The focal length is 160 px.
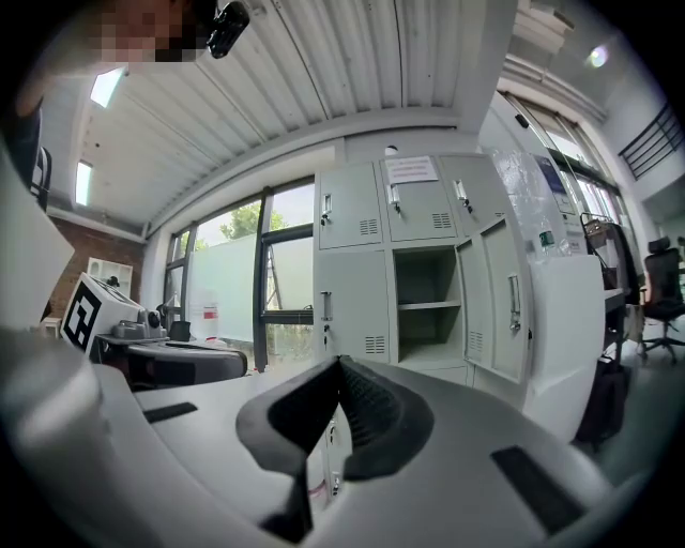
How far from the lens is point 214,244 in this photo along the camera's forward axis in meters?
1.968

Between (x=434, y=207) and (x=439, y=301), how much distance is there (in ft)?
1.620

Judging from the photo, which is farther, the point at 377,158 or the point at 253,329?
the point at 253,329

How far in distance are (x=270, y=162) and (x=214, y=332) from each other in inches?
69.79

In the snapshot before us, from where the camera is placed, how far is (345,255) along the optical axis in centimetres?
61.3

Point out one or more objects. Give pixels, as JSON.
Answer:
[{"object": "open door", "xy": [501, 294]}]

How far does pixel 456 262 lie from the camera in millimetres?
570

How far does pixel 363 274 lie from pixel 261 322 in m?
1.360

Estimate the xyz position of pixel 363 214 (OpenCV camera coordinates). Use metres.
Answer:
(0.087, -0.253, 0.635)

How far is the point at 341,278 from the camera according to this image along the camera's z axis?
0.596 meters

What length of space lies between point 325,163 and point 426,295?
1.566 m

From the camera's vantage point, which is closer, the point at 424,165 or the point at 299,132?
the point at 424,165

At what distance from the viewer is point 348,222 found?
2.121 ft

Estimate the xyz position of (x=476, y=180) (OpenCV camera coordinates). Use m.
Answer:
(0.596, -0.425, 0.529)

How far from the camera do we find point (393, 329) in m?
0.541

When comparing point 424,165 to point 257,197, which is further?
point 257,197

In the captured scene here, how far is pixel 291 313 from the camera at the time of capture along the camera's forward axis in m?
1.486

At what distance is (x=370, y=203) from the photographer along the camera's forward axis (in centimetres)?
63.4
